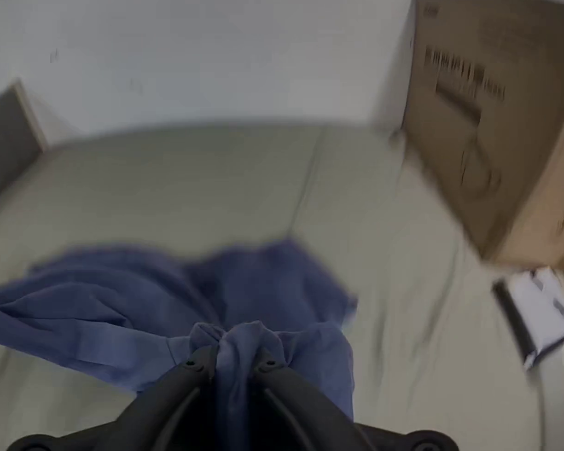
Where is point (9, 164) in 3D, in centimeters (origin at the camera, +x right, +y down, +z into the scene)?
(-105.5, -27.6, 62.4)

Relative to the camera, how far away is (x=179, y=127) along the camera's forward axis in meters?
0.79

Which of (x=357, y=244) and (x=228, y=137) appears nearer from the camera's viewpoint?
(x=357, y=244)

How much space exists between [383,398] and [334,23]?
87.1 centimetres

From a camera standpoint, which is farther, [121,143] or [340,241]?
[121,143]

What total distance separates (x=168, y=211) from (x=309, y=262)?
28.2 centimetres

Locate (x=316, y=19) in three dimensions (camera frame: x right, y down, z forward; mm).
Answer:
(131, -598, 620)

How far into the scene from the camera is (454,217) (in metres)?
0.49

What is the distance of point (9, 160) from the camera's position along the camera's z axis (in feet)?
2.05

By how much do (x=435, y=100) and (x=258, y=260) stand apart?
2.102 feet

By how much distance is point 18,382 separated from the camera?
0.623ft

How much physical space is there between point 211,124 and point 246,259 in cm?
60.4

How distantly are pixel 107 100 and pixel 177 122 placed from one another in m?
0.30

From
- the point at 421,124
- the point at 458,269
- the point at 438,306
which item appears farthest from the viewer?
the point at 421,124

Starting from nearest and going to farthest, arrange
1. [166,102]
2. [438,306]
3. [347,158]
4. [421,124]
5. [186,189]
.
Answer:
[438,306]
[186,189]
[347,158]
[421,124]
[166,102]

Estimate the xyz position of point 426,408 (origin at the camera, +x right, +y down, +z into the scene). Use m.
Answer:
(0.184, 0.207, 0.235)

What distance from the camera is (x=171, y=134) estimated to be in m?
0.75

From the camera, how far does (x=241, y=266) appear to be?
0.35 m

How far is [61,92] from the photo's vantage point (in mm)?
698

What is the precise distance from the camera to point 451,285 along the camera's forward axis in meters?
0.36

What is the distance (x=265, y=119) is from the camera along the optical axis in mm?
809

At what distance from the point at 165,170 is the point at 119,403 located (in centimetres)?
51.3

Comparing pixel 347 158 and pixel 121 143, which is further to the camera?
pixel 121 143
